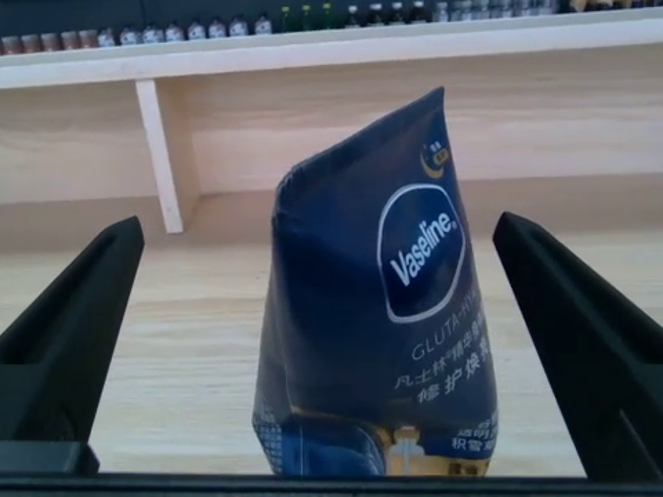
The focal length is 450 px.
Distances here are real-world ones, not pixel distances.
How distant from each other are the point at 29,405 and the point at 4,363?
0.01m

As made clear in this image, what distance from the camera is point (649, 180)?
1.664ft

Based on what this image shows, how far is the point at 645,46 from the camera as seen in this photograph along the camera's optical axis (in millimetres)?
447

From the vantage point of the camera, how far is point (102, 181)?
52.7 centimetres

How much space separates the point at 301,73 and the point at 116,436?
1.191ft

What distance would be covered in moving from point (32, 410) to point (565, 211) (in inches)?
18.88

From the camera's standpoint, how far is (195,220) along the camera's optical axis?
0.47 metres

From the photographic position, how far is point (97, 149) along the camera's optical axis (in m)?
0.51

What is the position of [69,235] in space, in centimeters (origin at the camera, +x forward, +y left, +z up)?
(45.6, 27.9, 1.4)

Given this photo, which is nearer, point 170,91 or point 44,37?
point 170,91

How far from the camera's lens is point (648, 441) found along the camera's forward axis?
0.246 feet

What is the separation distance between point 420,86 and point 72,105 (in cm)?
37.8

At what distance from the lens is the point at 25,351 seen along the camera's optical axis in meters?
0.07

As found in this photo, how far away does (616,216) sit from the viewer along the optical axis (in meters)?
0.45

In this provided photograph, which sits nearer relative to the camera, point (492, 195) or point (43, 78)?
point (43, 78)

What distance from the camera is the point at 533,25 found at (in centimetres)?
40.7

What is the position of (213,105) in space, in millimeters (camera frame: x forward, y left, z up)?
(470, 126, 151)

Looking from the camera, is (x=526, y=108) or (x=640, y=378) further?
(x=526, y=108)

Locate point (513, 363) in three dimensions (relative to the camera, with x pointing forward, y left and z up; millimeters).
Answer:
(303, -115, -74)

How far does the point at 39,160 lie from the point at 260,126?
277 millimetres

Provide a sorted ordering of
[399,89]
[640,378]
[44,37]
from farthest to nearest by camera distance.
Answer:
[44,37], [399,89], [640,378]

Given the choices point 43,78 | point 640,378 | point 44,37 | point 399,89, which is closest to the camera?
point 640,378

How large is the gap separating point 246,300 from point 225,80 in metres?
0.24
